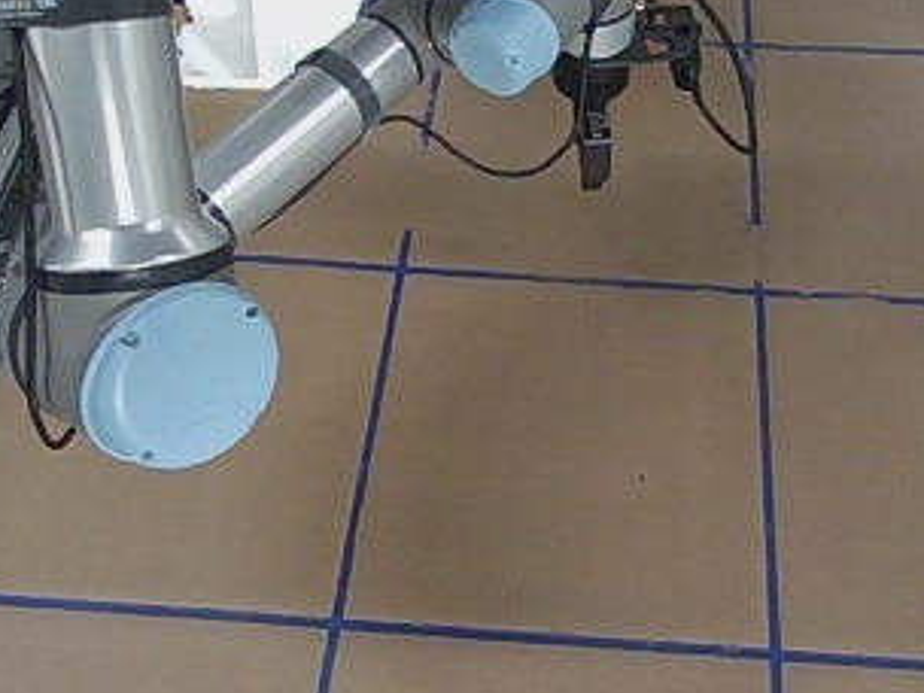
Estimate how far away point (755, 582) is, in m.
1.046
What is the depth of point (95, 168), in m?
0.633
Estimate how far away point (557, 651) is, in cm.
100.7
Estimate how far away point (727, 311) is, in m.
1.223
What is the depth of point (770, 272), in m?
1.257
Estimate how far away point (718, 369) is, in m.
1.182
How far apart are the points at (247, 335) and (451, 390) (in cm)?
49.9
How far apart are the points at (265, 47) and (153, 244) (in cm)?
80.7
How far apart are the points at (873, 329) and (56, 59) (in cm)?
87.4
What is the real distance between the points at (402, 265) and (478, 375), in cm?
17.1
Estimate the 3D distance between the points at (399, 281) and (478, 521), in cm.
30.4
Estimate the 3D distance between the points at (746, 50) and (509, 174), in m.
0.375
